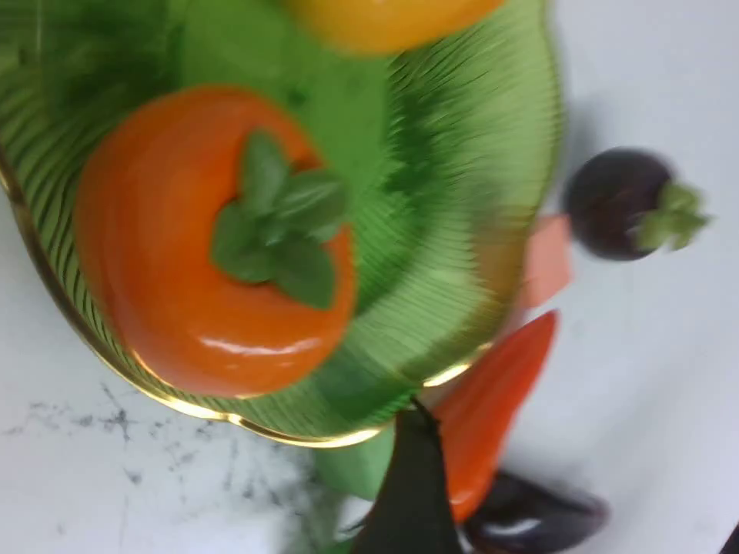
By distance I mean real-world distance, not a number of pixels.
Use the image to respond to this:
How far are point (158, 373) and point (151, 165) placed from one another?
2.18 inches

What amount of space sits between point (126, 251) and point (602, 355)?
0.40 m

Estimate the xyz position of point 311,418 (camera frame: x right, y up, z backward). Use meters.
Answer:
(-0.022, -0.053, -0.259)

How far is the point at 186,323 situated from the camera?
0.571 feet

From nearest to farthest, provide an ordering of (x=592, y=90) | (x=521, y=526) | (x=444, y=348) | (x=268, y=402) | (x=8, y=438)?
1. (x=521, y=526)
2. (x=8, y=438)
3. (x=268, y=402)
4. (x=444, y=348)
5. (x=592, y=90)

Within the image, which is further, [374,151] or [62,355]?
[374,151]

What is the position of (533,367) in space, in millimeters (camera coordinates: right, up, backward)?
(81, -45, -349)

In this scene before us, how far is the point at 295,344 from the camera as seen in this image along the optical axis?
19.1 centimetres

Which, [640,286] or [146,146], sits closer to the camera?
[146,146]

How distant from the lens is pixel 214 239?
175 mm

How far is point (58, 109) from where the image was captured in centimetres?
20.3

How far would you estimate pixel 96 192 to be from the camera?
0.17 m

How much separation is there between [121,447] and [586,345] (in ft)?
1.10

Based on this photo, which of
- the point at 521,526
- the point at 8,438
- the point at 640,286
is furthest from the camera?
the point at 640,286

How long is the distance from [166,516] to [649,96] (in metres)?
0.44

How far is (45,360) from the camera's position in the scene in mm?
222

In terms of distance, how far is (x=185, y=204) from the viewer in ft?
0.56

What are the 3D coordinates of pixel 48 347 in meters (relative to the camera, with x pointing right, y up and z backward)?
(-0.104, -0.023, -0.222)

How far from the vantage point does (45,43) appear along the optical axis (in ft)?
0.65

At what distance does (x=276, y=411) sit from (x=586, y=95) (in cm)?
31.9

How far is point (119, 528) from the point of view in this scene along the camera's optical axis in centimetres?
24.6

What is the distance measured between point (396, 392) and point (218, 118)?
0.15 meters

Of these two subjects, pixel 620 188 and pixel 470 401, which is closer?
pixel 470 401
